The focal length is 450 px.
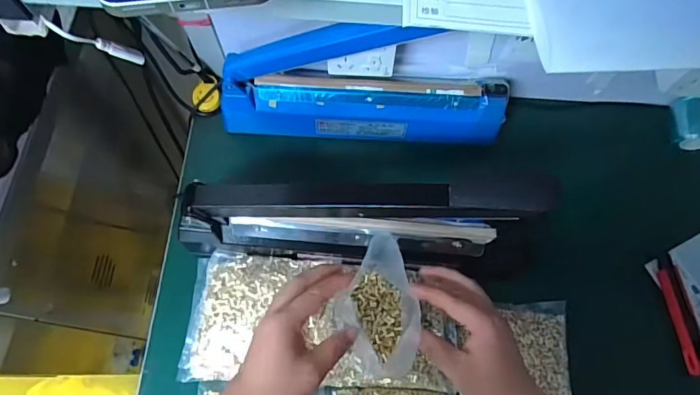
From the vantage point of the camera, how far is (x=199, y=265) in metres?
0.596

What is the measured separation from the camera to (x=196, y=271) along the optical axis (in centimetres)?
59.5

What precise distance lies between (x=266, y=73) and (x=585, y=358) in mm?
654

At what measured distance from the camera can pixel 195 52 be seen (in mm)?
641

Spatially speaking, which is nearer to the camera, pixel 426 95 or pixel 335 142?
pixel 426 95

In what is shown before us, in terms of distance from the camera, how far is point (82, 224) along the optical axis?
0.774m

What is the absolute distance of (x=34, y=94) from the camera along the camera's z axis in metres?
0.518

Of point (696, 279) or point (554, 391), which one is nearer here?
point (554, 391)

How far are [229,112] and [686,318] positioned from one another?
66.0cm

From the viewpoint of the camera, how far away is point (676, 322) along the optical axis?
58.9 centimetres

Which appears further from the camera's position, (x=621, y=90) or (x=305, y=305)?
(x=621, y=90)

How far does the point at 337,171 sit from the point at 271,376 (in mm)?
444

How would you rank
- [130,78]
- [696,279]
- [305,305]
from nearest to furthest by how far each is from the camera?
[305,305], [696,279], [130,78]

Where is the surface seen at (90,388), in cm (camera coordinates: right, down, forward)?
(-69.5, 51.1, 121.4)

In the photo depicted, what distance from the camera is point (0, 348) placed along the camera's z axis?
73.6 cm

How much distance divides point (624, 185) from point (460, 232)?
0.360 meters

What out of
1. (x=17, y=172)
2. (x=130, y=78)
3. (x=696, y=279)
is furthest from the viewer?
(x=130, y=78)

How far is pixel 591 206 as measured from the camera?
0.754 m

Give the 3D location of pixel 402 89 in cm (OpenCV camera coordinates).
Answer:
(7.1, -14.6, 61.2)

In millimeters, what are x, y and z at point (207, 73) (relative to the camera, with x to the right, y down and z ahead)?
(-211, -184, 673)

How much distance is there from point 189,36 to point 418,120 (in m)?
0.334

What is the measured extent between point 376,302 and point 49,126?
0.460 m

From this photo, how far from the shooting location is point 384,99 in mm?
614
